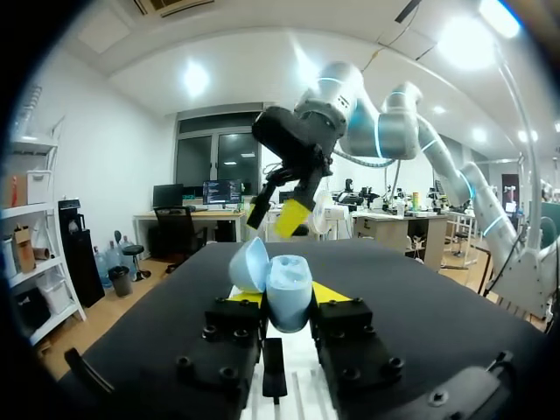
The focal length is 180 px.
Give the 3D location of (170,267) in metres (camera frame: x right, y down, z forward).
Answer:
(-1.392, 0.630, 1.785)

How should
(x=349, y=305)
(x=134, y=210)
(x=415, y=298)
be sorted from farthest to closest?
(x=134, y=210)
(x=415, y=298)
(x=349, y=305)

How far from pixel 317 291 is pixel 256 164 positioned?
9.385 ft

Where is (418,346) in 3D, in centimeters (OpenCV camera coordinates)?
(16.5, 16.7, 14.2)

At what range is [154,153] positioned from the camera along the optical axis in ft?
7.294

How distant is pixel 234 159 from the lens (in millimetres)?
2774

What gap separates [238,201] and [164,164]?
160.2cm

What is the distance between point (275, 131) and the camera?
0.220 m

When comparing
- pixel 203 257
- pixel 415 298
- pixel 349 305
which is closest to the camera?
pixel 349 305

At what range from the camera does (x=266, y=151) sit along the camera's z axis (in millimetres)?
2710

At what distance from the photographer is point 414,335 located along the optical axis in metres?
0.164

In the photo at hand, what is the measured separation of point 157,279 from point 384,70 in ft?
11.819

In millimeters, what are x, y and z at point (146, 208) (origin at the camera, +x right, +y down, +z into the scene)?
(-2072, -77, 2111)

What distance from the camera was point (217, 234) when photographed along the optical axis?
215.0cm

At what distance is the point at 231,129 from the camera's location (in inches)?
107.34

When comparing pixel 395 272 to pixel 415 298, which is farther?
pixel 395 272

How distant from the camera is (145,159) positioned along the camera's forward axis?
6.661 feet

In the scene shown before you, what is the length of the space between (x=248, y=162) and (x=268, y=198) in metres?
2.691

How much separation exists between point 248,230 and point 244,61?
224.1 cm

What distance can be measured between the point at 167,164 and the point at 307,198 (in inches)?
129.30

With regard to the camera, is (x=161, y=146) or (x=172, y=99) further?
(x=161, y=146)

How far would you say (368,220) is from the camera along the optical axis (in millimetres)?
1590
